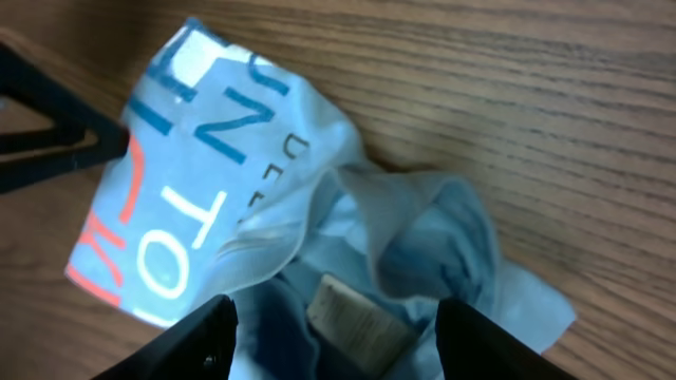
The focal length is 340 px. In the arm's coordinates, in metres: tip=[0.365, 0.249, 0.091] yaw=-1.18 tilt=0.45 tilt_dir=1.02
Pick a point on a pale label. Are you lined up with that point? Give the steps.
Pale label: at (354, 310)
Spot straight below the gripper: (368, 262)
Gap right in the picture ≈ -0.004 m
Gap up in the picture ≈ -0.019 m
Picture right, in the arm's axes = (cos(yaw), sin(yaw)) = (cos(-1.18), sin(-1.18)) = (0.381, -0.925)
Picture up, in the arm's axes = (-sin(yaw), cos(yaw)) = (0.925, 0.381)
Move = gap right × picture right + gap up × picture up = -0.004 × (0.381, -0.925) + (-0.019) × (0.925, 0.381) = (-0.019, -0.004) m
New position = tip + move = (0.365, 0.249) + (-0.019, -0.004) = (0.346, 0.245) m
Length of the move = √((-0.019)² + (-0.004)²) = 0.019 m
Lined up (within 0.02 m)? 0.019 < 0.02, so yes
